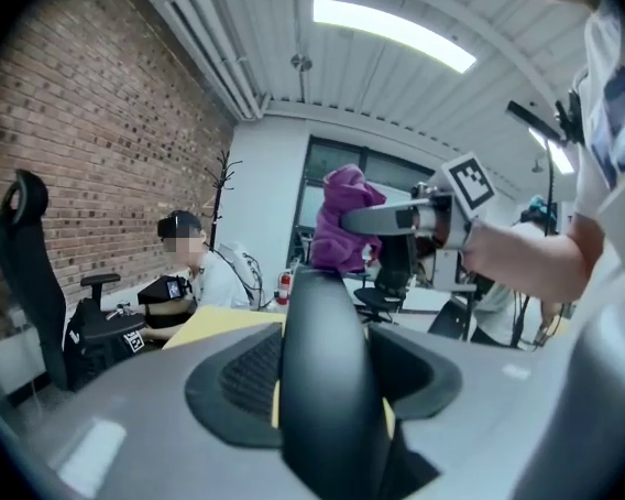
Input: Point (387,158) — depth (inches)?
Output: 92.8 inches
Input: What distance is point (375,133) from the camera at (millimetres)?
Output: 1956 millimetres
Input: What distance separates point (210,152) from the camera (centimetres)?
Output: 169.8 centimetres
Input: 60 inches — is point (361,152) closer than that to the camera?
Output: nope
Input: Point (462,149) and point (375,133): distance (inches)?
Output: 60.1 inches
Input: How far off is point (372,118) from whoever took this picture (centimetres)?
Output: 189.7 centimetres
